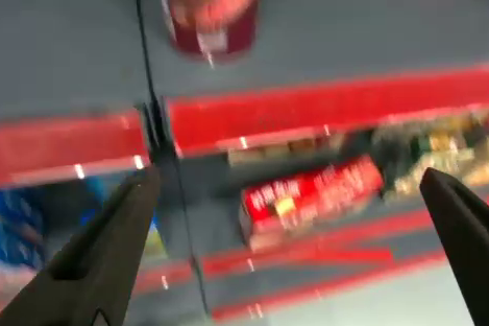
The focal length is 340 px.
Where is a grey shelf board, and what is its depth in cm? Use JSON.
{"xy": [328, 40], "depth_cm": 27.1}
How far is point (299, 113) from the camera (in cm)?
25.9
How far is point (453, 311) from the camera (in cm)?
111.1
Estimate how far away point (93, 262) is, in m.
0.082
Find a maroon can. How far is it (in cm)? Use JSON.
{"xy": [211, 24], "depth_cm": 21.6}
